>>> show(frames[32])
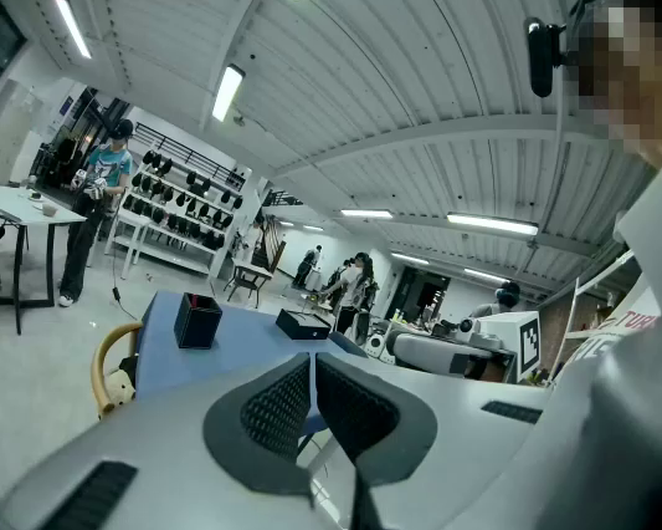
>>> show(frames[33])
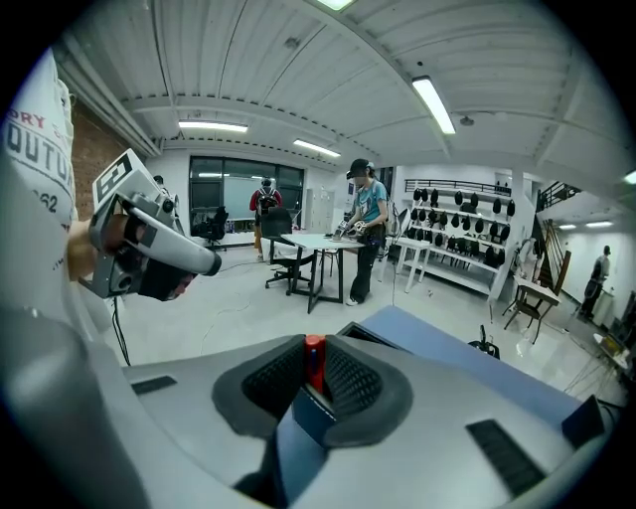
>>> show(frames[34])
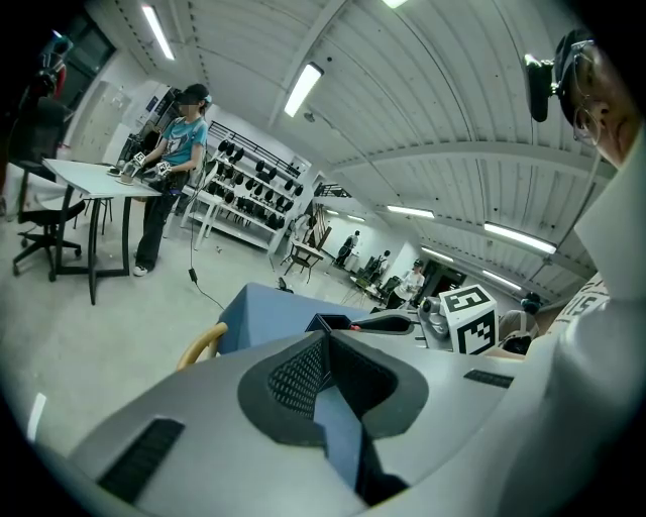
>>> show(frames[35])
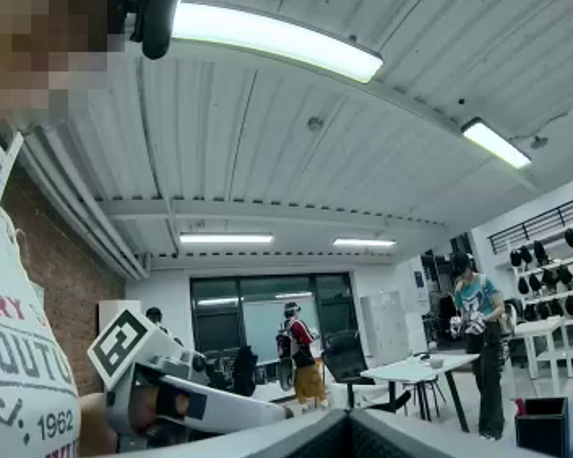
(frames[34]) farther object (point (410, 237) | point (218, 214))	Point (410, 237)
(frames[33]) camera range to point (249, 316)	138.8 centimeters
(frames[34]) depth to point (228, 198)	262.2 centimeters
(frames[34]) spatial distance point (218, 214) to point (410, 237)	560.4 centimeters
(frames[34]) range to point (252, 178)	269.0 centimeters
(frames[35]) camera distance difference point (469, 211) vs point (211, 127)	147.3 centimeters
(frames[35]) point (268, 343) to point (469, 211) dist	430.3 centimeters
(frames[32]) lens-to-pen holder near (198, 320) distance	37.1 centimeters
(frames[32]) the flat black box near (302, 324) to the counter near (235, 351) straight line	32.2 centimeters
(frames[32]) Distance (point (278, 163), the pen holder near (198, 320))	414.9 centimeters
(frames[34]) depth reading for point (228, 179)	258.8 centimeters
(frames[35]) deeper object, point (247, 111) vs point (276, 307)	Point (276, 307)
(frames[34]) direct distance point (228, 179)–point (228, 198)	41.5 centimeters
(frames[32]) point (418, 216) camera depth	359.8 centimeters
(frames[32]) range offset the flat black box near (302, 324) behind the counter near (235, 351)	28.2 centimeters
